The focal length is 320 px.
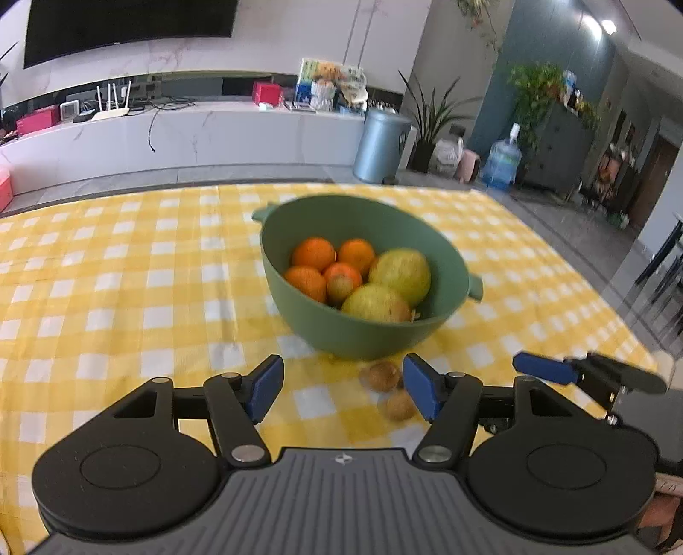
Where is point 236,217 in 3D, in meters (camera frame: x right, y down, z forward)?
(-0.146, -0.094, 0.417)

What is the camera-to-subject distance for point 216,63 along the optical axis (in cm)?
130.6

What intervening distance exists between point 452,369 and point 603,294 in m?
1.950

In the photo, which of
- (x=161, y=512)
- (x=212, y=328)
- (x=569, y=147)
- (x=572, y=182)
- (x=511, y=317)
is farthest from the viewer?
(x=572, y=182)

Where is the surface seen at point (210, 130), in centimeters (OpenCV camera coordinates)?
(-65.2, -76.5, 134.9)

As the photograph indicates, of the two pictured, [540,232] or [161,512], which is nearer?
[161,512]

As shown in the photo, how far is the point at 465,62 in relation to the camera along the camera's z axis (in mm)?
1789

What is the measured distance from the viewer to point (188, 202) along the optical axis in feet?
1.389

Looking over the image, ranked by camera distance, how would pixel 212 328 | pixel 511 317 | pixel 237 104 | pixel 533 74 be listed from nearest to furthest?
pixel 212 328, pixel 511 317, pixel 237 104, pixel 533 74

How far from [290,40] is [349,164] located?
0.840 metres

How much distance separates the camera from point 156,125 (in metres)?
1.196

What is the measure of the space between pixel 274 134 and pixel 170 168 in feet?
1.864

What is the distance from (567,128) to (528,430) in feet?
11.018

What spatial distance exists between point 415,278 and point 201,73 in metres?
1.749

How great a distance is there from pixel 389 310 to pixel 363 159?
1557 millimetres

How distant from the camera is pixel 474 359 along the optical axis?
0.313 metres

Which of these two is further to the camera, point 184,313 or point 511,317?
point 511,317

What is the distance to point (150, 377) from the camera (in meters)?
0.218

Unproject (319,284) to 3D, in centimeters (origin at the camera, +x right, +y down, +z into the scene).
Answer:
(-2.0, 0.0, 29.0)

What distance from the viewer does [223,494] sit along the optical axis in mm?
48

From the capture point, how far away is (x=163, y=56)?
1.137m

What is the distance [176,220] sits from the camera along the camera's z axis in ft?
1.261
